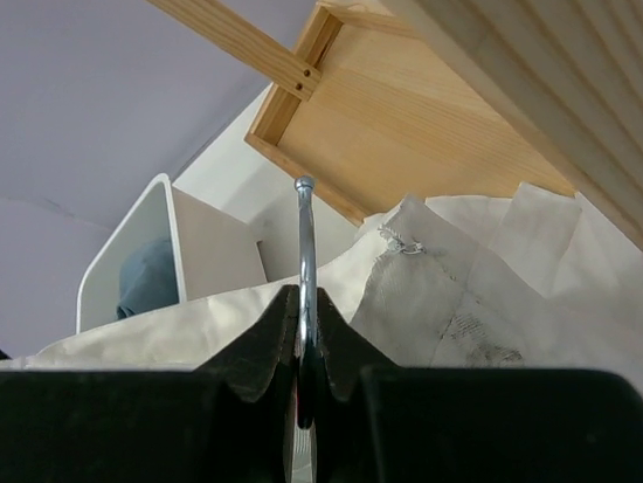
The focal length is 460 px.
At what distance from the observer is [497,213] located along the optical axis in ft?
1.35

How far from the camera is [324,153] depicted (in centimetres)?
61.7

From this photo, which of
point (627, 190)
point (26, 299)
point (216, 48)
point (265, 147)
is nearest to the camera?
point (627, 190)

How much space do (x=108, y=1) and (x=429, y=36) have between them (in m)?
0.71

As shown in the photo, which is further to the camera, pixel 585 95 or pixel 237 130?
pixel 237 130

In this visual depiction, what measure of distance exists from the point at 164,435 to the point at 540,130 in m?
0.14

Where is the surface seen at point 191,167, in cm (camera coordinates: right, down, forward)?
(-26.4, -14.9, 91.9)

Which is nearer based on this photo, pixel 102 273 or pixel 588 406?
pixel 588 406

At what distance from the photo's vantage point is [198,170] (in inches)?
35.06

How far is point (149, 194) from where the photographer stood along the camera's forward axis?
600 millimetres

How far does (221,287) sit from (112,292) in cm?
28.2

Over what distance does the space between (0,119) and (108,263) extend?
1.241ft

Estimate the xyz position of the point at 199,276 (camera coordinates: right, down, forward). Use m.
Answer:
(-0.131, 0.037, 0.490)

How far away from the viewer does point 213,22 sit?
1.818 feet

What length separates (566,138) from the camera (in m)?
0.14

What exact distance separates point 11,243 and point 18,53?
0.41 metres

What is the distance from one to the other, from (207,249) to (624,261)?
1.323ft

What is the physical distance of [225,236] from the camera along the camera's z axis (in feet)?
1.91

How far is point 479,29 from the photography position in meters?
0.10

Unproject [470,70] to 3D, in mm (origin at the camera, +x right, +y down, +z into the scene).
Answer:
(37, -42, 114)

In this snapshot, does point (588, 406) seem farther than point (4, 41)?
No

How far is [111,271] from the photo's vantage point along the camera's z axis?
2.247 ft

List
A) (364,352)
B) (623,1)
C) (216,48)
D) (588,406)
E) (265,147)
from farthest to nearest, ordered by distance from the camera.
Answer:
(216,48)
(265,147)
(623,1)
(364,352)
(588,406)
